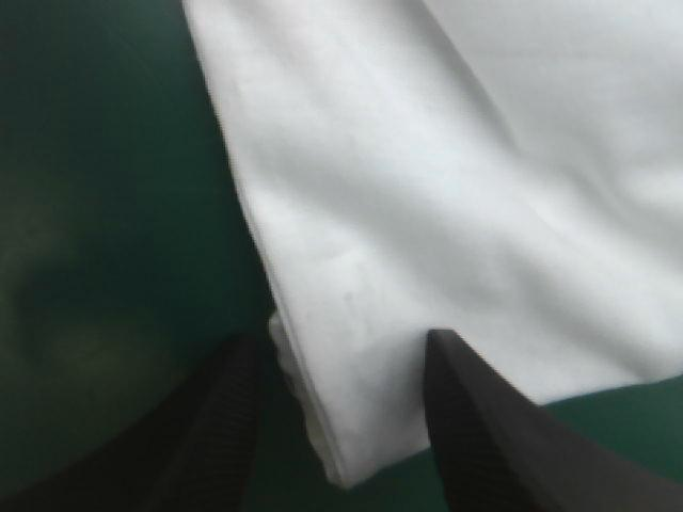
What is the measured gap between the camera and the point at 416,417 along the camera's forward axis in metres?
0.13

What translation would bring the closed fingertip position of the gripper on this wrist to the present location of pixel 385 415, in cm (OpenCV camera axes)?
(1.0, 1.2, 0.3)

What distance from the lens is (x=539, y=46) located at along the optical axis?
11.3 cm

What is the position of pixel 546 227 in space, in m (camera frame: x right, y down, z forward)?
(0.048, 0.000, 0.122)

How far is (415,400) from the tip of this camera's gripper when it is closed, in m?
0.02

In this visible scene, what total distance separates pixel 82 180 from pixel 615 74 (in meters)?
0.11

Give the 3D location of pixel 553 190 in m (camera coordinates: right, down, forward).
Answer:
(0.050, -0.009, 0.124)

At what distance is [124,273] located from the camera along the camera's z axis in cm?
10.8

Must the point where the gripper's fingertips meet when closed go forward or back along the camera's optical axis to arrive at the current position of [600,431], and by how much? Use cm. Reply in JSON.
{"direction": "forward", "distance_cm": 2.6}

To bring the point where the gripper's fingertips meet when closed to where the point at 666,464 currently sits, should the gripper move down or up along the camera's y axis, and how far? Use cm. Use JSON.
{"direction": "down", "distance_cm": 3.7}

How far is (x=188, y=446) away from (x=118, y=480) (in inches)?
0.41

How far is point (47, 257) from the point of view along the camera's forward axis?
0.344 ft

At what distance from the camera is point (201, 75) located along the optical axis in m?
0.10

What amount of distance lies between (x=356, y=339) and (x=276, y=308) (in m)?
0.02

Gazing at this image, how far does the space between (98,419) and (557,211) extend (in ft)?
0.37

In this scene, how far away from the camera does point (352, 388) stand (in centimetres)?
11.9

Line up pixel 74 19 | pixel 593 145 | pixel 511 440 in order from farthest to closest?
pixel 593 145 > pixel 74 19 > pixel 511 440

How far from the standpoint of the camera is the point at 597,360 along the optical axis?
134 millimetres

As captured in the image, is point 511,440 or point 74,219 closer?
point 511,440

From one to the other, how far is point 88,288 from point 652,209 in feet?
0.42

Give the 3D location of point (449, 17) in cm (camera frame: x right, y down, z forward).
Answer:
(2.3, -4.3, 10.8)

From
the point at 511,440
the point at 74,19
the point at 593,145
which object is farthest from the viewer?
the point at 593,145

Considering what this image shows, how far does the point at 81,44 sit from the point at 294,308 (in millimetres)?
65

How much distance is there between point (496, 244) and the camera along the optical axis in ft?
0.39

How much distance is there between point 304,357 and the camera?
0.12 metres

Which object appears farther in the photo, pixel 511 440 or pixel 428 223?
pixel 428 223
